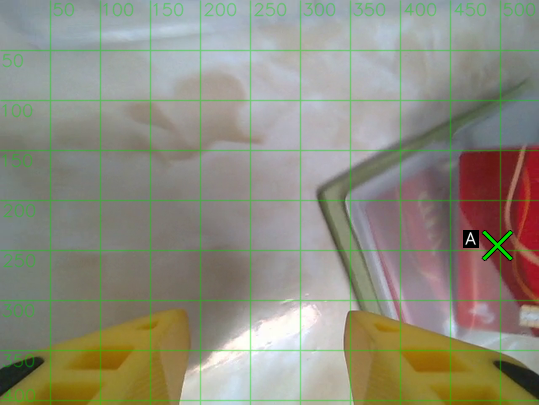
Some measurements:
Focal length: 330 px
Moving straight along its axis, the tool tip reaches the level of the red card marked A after 5.2 cm.
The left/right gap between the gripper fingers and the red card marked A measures 10.0 cm right.
